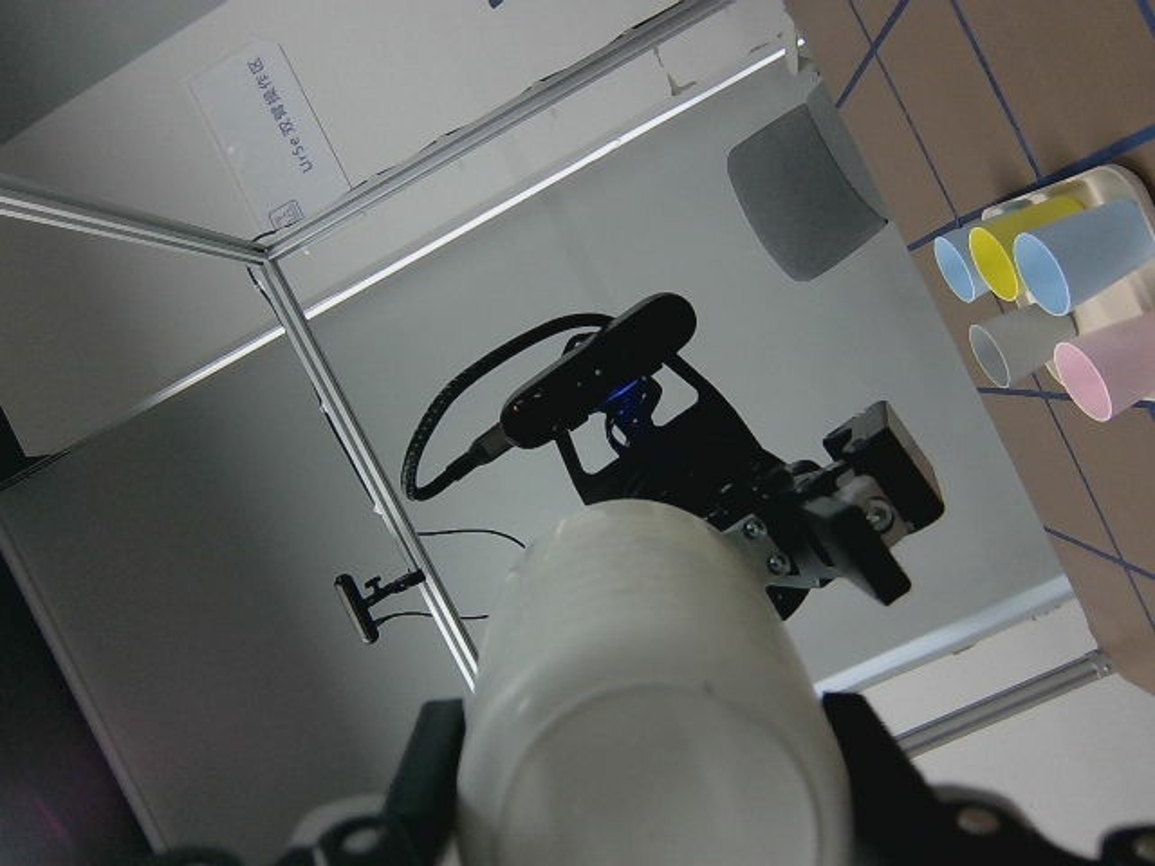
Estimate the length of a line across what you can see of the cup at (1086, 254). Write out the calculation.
True span ≈ 6.2 cm
Edge pixels: (1069, 219), (1103, 288)
Apparent span = √((1103 - 1069)² + (288 - 219)²) = 77 px
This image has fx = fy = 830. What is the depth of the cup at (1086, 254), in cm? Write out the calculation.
Distance from the camera = focal length × true span / apparent span = 830 × 6.2 / 77 = 66.8 cm
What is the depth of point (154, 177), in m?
2.528
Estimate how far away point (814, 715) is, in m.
0.129
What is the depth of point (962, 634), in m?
2.257
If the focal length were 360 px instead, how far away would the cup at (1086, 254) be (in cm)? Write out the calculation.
Distance from the camera = focal length × true span / apparent span = 360 × 6.2 / 77 = 29.0 cm
